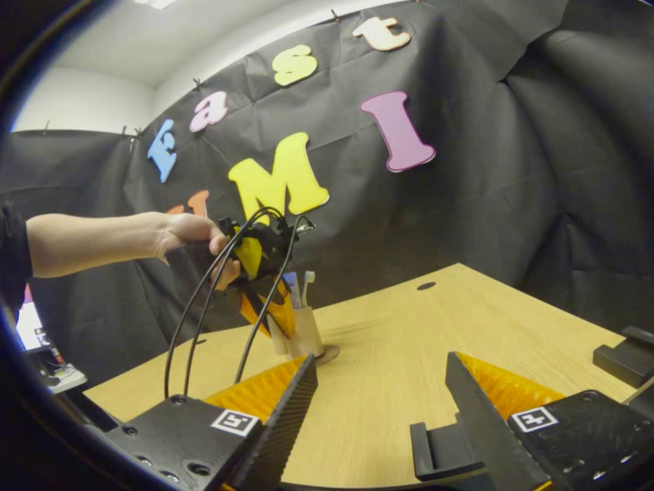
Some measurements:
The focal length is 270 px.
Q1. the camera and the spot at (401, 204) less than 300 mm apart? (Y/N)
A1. N

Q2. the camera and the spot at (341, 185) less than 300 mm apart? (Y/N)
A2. N

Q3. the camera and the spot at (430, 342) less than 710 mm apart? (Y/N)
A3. Y

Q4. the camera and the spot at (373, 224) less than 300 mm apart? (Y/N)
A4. N

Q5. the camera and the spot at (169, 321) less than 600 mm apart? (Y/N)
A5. N

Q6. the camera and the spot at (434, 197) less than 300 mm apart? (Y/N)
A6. N

